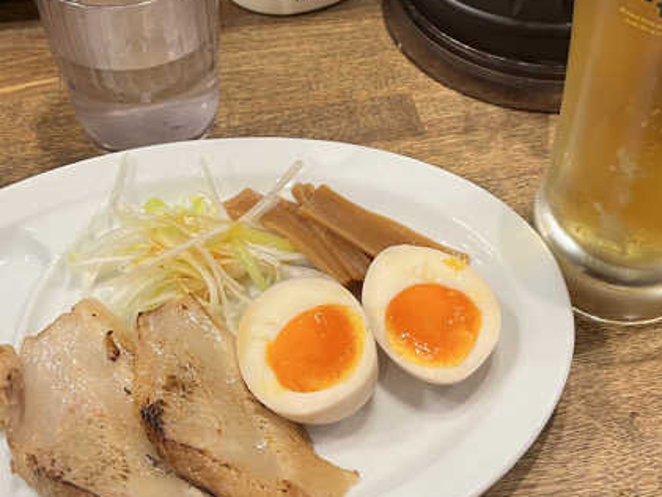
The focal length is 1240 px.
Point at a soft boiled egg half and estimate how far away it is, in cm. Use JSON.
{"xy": [307, 351], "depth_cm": 37.6}
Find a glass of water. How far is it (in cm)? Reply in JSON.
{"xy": [132, 22], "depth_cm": 43.0}
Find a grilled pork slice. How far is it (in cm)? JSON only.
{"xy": [93, 442], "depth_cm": 35.5}
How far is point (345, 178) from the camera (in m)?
0.438
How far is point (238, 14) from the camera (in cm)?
53.3
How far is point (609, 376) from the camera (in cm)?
40.1
